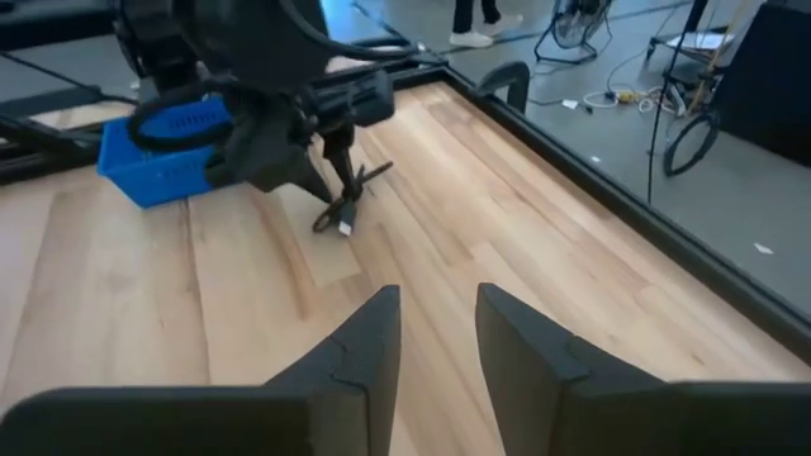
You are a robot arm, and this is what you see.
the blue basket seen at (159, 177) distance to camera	40.8 centimeters
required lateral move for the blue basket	left
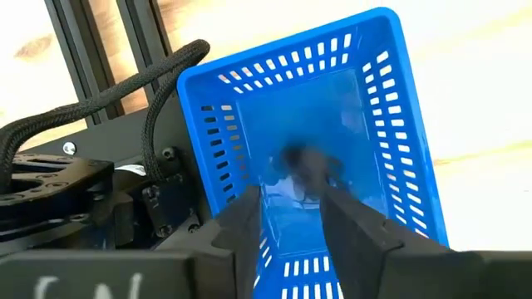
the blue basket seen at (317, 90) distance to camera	18.5 centimeters
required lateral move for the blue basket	right
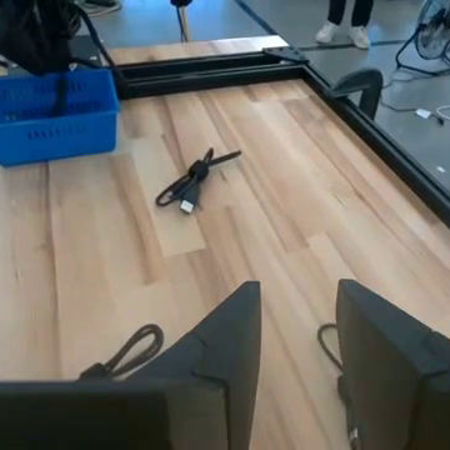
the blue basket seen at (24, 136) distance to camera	42.3 centimeters
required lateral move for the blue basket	left
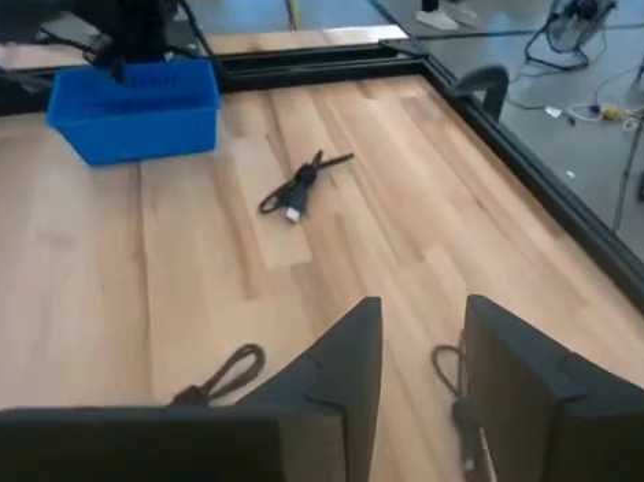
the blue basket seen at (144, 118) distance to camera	42.2 centimeters
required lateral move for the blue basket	left
